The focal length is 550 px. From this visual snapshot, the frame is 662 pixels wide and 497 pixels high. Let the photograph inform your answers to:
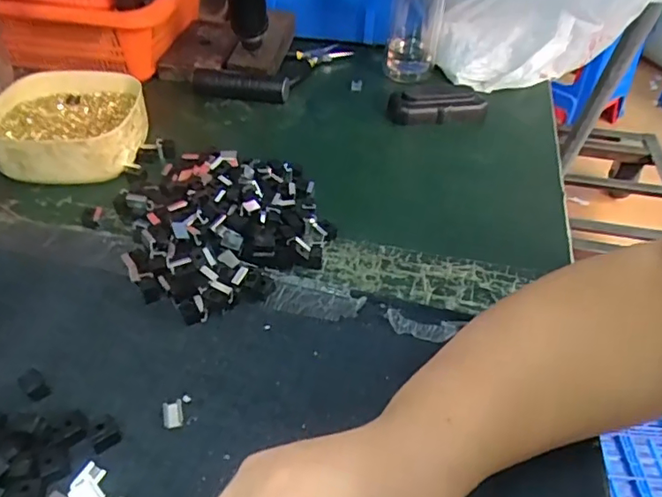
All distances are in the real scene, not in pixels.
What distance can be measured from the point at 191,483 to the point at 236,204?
0.770ft

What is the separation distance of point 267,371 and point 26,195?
0.312 metres

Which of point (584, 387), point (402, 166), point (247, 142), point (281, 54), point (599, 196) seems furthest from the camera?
point (599, 196)

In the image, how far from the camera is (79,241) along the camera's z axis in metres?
0.461

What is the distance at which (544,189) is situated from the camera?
575mm

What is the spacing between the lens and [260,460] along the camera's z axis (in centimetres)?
22.0

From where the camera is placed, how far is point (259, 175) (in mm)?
529

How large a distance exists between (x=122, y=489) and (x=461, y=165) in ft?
1.402

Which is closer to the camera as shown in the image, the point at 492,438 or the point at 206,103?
the point at 492,438

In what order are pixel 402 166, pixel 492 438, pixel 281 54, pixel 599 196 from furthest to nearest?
pixel 599 196, pixel 281 54, pixel 402 166, pixel 492 438

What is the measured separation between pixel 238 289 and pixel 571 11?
0.584 m

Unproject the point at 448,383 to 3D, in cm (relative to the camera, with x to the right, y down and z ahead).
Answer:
(5.8, 6.6, 27.2)

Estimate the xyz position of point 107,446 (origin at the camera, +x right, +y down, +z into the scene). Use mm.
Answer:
(-134, 118, 326)

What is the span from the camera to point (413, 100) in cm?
61.0

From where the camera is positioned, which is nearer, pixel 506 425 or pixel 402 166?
pixel 506 425

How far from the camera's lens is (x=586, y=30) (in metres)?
0.692

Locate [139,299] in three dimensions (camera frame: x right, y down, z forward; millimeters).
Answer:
(-146, 39, 414)

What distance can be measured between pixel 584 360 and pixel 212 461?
0.705 ft

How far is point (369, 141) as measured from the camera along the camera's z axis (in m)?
0.584

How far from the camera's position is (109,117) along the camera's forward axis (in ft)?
1.880

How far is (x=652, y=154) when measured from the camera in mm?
1653

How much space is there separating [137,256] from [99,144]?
139 millimetres

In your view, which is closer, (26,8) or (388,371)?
(388,371)
